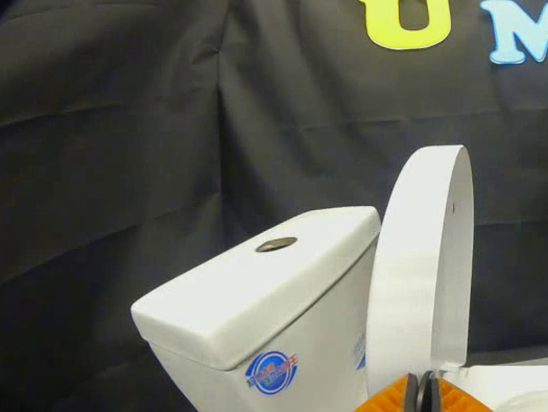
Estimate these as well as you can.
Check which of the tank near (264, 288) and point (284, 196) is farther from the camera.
point (284, 196)

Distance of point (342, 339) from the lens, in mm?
334 millimeters

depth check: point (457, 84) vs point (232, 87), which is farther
point (232, 87)

